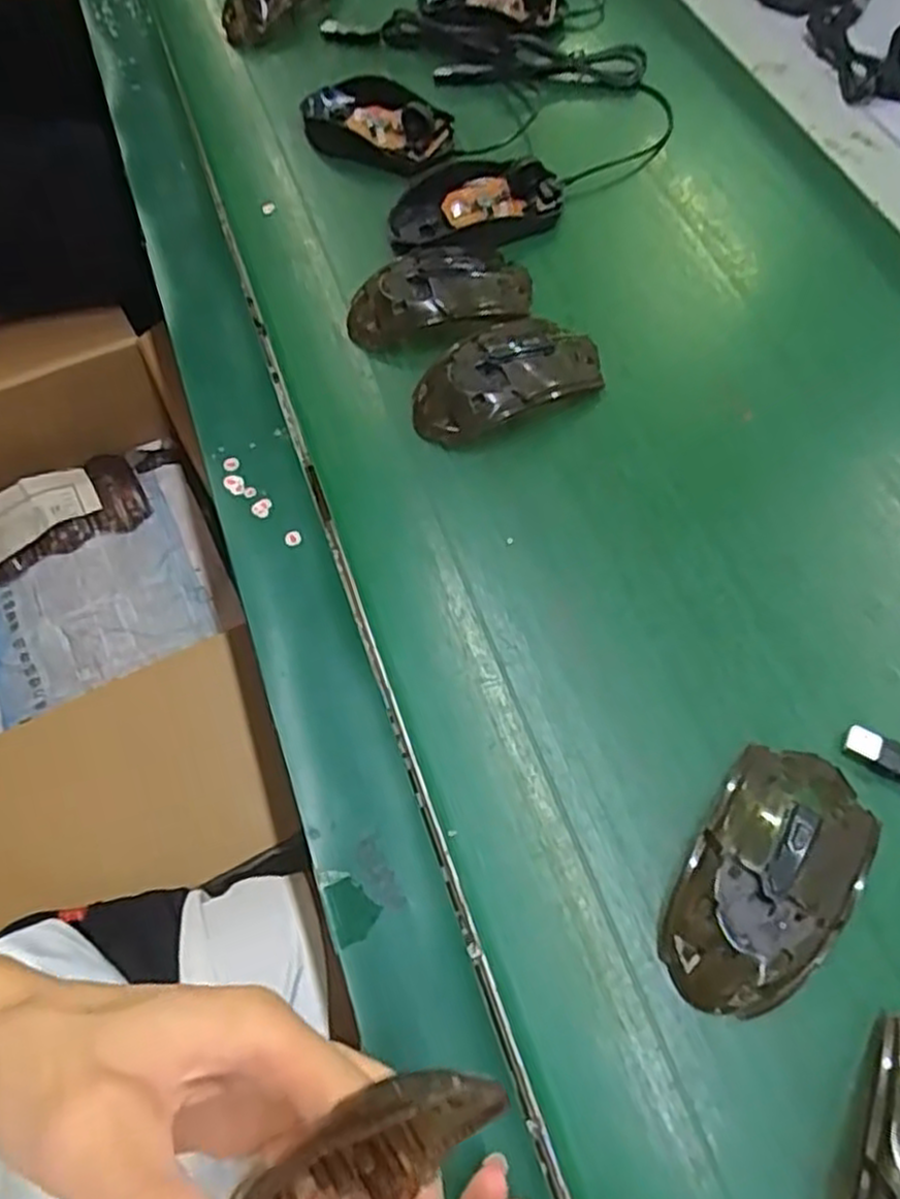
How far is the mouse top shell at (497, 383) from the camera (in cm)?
42.7
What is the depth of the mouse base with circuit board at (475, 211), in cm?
49.5
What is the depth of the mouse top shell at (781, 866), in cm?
30.7
